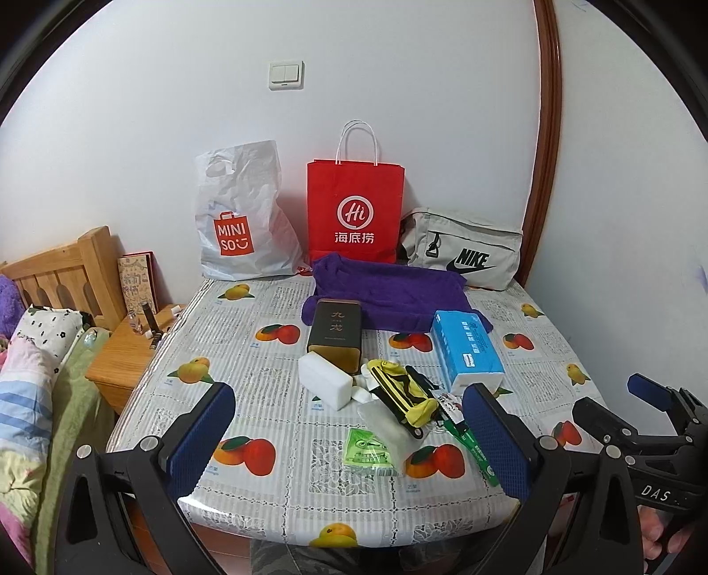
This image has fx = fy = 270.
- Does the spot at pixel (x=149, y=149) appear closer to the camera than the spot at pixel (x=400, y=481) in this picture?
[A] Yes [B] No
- [B]
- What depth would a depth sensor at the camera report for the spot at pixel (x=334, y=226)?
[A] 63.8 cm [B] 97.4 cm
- [A]
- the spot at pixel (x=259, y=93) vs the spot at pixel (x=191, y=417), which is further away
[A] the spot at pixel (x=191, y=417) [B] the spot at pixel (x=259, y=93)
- [B]
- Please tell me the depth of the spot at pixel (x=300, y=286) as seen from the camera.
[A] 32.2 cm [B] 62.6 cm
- [B]
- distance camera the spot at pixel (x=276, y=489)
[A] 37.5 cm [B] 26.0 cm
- [B]
